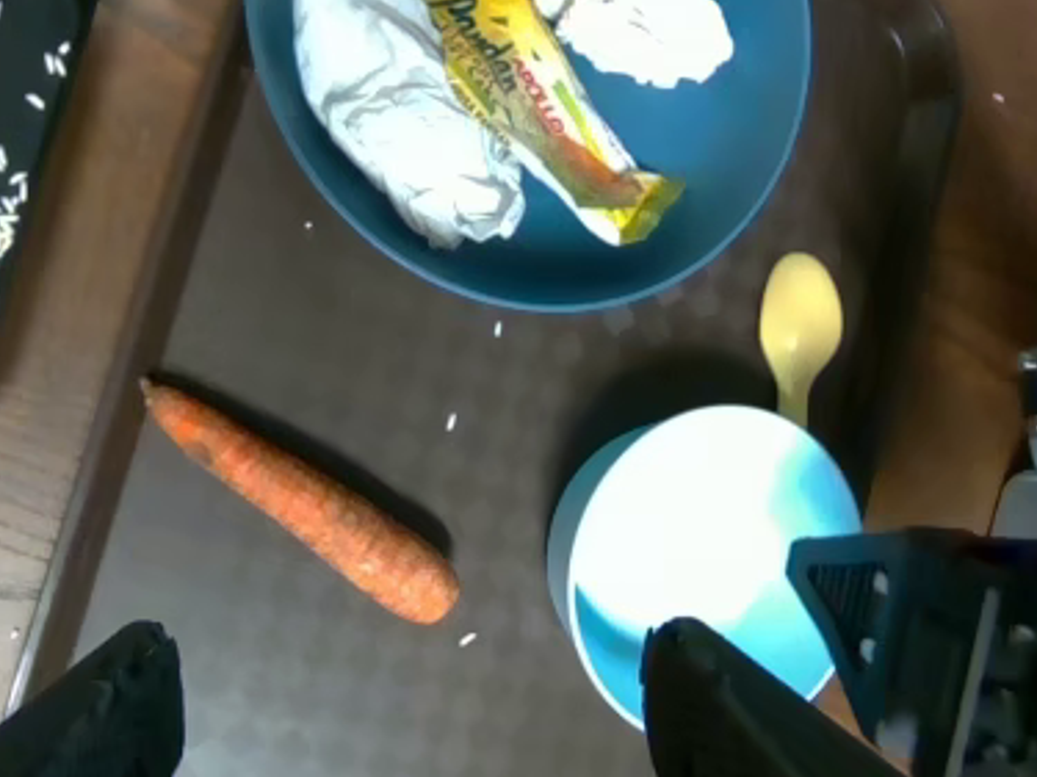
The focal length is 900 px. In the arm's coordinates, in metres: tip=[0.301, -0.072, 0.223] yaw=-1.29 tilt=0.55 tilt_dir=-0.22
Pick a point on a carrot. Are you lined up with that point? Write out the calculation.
Carrot: at (347, 529)
Where the gripper would land: (222, 461)
Error right in the image ≈ 0.041 m
Error up in the image ≈ -0.023 m
Image right, in the arm's axes = (cos(yaw), sin(yaw)) = (cos(-1.29), sin(-1.29)) = (0.277, -0.961)
Image up, in the arm's axes = (-sin(yaw), cos(yaw)) = (0.961, 0.277)
Move = error right × image right + error up × image up = 0.041 × (0.277, -0.961) + (-0.023) × (0.961, 0.277) = (-0.011, -0.046) m
Goal = tip + move = (0.301, -0.072) + (-0.011, -0.046) = (0.290, -0.118) m
Distance to move = √((-0.011)² + (-0.046)²) = 0.047 m
Lined up (within 0.02 m)? 0.047 ≥ 0.02, so no
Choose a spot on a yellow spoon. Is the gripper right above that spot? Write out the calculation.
Yellow spoon: at (800, 302)
Where the gripper would land: (222, 461)
Error right in the image ≈ 0.236 m
Error up in the image ≈ 0.060 m
Image right, in the arm's axes = (cos(yaw), sin(yaw)) = (cos(-1.29), sin(-1.29)) = (0.277, -0.961)
Image up, in the arm's axes = (-sin(yaw), cos(yaw)) = (0.961, 0.277)
Move = error right × image right + error up × image up = 0.236 × (0.277, -0.961) + 0.060 × (0.961, 0.277) = (0.123, -0.210) m
Goal = tip + move = (0.301, -0.072) + (0.123, -0.210) = (0.424, -0.282) m
Distance to move = √(0.123² + (-0.210)²) = 0.243 m
Lined up (within 0.02 m)? 0.243 ≥ 0.02, so no
